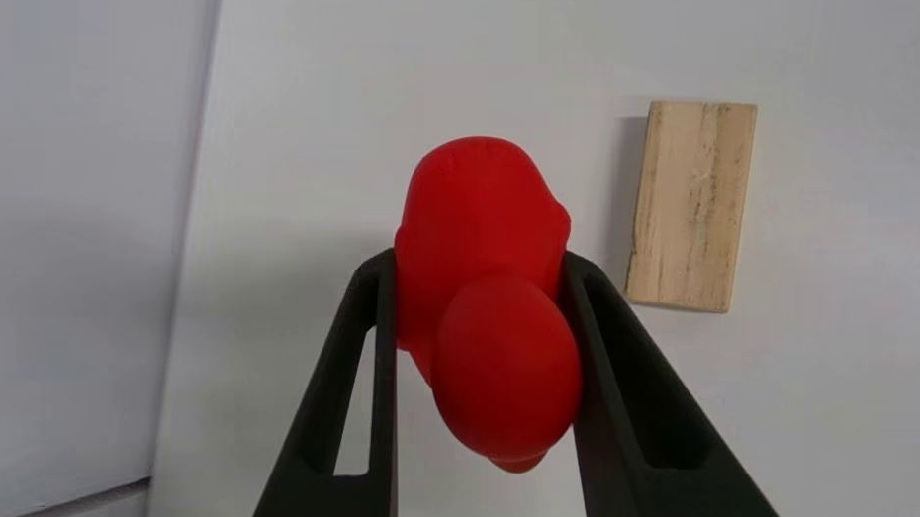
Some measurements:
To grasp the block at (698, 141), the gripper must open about 0.030 metres.
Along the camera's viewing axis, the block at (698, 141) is 0.189 metres out.
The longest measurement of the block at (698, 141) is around 0.061 metres.
